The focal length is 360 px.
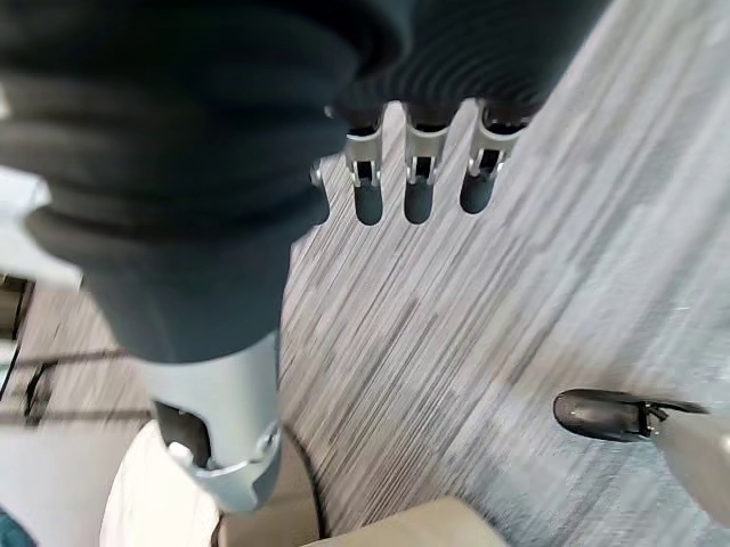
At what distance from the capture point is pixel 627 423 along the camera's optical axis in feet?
1.560

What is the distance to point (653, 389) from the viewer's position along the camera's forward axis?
0.529 m

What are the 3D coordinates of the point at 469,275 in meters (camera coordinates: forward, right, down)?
(0.756, 0.250, -0.034)

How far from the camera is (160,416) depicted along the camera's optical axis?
6.7cm

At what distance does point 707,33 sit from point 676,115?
0.158 m

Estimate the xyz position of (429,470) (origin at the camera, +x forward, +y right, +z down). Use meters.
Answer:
(0.709, 0.155, 0.352)

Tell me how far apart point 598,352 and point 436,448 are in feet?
1.108

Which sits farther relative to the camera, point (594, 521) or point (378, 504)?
point (378, 504)

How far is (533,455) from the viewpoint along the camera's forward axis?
1.978 feet

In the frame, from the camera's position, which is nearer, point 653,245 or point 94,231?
point 94,231

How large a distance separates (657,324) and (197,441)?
2.243 ft

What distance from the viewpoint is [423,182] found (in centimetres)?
16.3

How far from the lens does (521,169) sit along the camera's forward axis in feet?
2.438

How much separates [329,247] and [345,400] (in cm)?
45.0

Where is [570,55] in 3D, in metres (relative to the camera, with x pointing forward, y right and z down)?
(0.061, 0.037, -0.040)

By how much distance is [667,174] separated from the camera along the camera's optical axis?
58.0 centimetres

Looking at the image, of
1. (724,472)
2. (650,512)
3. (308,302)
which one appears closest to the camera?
(724,472)

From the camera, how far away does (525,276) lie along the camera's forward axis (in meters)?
0.683

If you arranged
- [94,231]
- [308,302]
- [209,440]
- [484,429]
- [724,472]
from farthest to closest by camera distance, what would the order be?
1. [308,302]
2. [484,429]
3. [724,472]
4. [209,440]
5. [94,231]

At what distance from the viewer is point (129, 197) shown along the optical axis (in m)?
0.043

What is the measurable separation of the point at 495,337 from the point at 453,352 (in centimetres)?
9.0

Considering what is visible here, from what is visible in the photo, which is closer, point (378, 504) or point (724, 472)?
point (724, 472)

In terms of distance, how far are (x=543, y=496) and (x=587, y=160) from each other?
0.592 meters
